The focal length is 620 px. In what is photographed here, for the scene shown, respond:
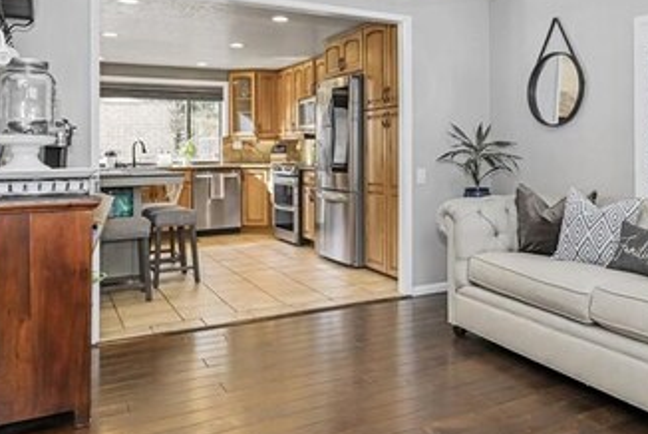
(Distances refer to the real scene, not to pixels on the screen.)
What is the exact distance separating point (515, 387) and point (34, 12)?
10.5 feet

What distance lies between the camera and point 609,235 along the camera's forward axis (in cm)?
317

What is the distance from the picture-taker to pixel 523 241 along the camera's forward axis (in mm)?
3664

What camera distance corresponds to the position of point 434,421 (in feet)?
8.93

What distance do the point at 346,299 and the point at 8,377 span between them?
2.52m

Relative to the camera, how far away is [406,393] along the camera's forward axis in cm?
304

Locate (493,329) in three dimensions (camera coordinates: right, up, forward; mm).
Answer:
(964, -626, 3458)

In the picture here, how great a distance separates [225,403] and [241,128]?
7.09m

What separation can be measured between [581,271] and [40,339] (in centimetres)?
243

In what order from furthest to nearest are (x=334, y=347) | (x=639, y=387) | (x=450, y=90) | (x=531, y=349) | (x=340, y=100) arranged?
(x=340, y=100), (x=450, y=90), (x=334, y=347), (x=531, y=349), (x=639, y=387)

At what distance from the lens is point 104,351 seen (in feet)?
12.9

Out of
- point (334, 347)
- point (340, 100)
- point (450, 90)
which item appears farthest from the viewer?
point (340, 100)

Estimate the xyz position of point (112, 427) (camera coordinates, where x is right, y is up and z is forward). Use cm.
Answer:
(-86, -86, 289)

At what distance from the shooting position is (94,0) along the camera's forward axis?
3.82 meters

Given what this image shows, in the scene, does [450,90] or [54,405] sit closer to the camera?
[54,405]

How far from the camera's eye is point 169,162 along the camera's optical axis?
9.17 meters

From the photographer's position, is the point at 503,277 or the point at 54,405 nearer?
the point at 54,405

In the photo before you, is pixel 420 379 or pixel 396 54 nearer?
pixel 420 379

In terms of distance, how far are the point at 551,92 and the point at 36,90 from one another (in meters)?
3.30

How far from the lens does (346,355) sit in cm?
361

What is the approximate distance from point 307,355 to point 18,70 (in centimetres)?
203

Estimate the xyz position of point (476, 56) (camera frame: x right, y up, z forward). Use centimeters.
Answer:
(129, 135, 497)

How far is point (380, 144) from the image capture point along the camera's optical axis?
5.41 meters
